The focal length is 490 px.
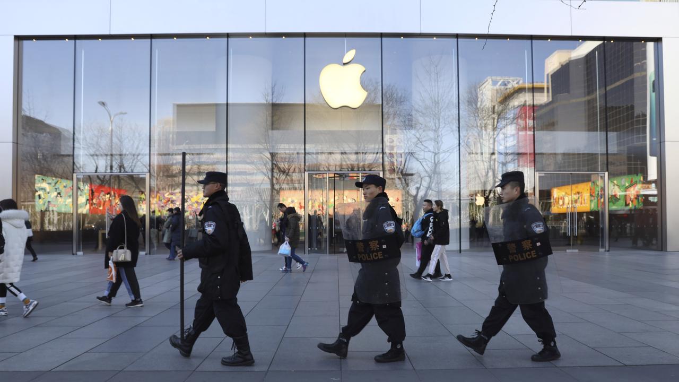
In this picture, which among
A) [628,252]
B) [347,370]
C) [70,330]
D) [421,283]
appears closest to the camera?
[347,370]

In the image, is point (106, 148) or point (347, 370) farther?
point (106, 148)

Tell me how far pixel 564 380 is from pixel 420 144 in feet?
47.9

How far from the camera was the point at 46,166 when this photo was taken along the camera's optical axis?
58.3 feet

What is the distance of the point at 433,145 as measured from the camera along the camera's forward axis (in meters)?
18.2

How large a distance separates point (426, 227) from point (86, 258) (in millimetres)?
12279

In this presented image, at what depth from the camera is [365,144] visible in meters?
18.2

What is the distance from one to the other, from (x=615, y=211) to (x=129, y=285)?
17607mm

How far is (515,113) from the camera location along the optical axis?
1858 cm

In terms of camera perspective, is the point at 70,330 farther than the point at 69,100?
No

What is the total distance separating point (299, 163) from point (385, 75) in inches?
184

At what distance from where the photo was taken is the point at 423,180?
18.0 meters

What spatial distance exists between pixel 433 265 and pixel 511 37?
12.2 m

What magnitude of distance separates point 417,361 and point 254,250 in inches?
544

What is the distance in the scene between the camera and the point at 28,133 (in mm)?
17828

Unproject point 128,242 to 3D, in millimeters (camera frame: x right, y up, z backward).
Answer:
(-3170, -768, -7324)

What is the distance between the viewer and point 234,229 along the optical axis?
4.54 m

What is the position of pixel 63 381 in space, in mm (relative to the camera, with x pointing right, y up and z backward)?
(-2306, -1591, -4086)

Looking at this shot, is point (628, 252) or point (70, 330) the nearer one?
point (70, 330)

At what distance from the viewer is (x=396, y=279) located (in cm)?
452

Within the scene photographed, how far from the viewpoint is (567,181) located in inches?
728

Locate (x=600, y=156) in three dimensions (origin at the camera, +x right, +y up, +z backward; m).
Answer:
(9.91, 1.30, -18.56)

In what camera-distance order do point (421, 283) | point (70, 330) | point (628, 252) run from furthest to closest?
point (628, 252)
point (421, 283)
point (70, 330)
